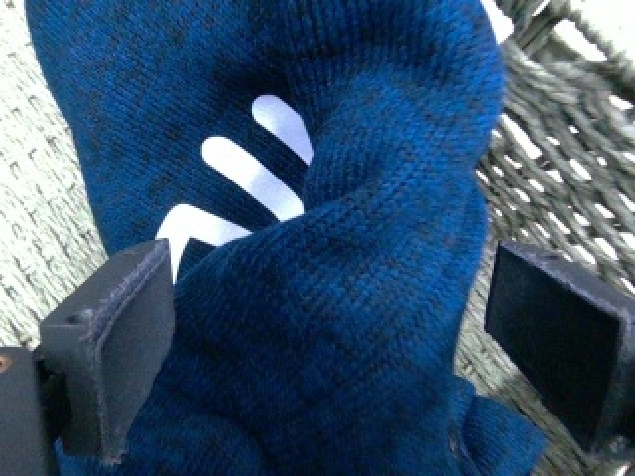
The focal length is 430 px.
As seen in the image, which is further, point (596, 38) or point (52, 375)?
point (596, 38)

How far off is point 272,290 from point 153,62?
0.071 m

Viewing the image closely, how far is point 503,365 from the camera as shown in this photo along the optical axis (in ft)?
0.621

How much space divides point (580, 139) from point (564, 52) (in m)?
0.025

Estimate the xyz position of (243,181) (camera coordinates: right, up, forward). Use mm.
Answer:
(-21, 16, 120)

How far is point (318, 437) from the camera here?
0.321ft

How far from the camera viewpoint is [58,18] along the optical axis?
117mm

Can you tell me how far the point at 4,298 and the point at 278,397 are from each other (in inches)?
6.14

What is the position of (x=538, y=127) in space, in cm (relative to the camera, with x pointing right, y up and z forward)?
(6.3, 3.2, 12.7)

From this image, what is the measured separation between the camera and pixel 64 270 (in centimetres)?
18.7

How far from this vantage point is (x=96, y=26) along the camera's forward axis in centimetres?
11.4

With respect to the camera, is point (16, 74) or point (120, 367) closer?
point (120, 367)

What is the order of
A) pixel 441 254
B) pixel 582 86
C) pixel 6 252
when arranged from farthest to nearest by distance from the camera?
pixel 6 252 > pixel 582 86 > pixel 441 254

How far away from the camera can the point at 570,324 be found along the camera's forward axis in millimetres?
77

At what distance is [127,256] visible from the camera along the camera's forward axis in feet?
0.262

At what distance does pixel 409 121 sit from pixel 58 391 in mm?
79

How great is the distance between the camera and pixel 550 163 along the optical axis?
13.4cm
